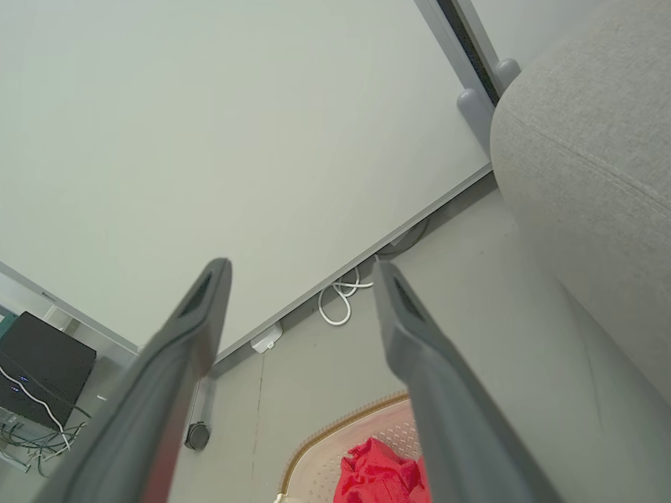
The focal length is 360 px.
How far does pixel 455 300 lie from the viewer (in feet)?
2.289

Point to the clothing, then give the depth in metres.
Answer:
(377, 477), 0.422 metres

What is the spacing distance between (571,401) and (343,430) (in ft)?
0.991

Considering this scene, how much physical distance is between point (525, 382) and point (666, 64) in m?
0.425

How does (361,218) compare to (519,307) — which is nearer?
(519,307)

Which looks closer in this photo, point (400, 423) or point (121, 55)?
point (400, 423)

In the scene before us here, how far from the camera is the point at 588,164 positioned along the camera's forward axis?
276mm

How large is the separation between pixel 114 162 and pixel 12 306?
1.905 m

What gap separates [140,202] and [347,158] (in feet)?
1.403

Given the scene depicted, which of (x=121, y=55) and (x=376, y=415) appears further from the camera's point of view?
(x=121, y=55)

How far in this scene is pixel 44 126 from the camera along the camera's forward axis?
58.5 cm

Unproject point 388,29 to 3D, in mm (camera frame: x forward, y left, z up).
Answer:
(600, -87, 372)

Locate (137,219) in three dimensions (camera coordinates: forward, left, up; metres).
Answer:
(0.708, 0.414, 0.067)

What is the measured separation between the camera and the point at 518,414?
508mm

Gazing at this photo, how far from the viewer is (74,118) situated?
587mm

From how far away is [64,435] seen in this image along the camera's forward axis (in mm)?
1491

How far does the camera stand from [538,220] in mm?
379

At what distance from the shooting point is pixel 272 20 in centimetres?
56.4
